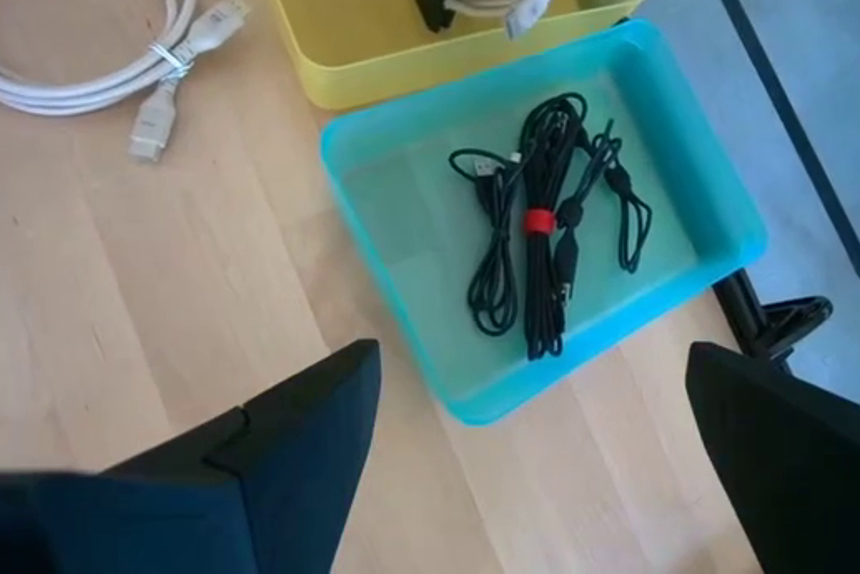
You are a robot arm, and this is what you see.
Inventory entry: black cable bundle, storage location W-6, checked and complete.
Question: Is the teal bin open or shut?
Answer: Open

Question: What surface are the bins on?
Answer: They are on a light wooden surface.

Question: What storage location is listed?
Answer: Location W-6

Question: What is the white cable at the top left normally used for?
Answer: Connecting electronic devices

Question: What advance is still needed to bring the fingertips level with the teal bin at pixel 689,192? A rough figure will do.
Answer: 30 cm in the pointing direction.

